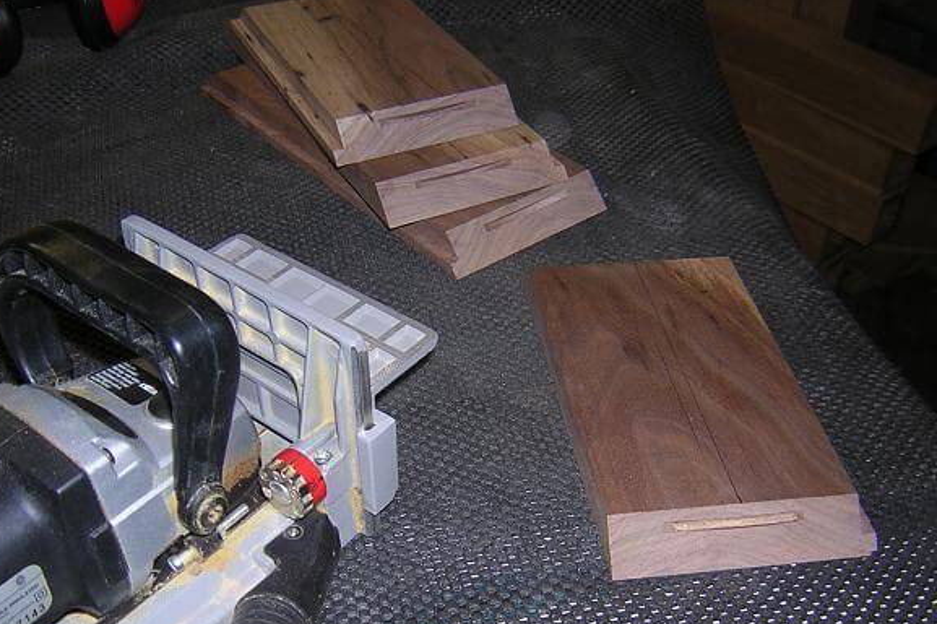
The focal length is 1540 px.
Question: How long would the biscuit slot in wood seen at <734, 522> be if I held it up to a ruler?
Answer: 2.5 inches or so.

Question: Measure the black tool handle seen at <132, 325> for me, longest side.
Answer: It measures roughly 4.8 inches.

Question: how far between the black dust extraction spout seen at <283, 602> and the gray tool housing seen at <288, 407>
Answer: Around 4.4 inches, point to point.

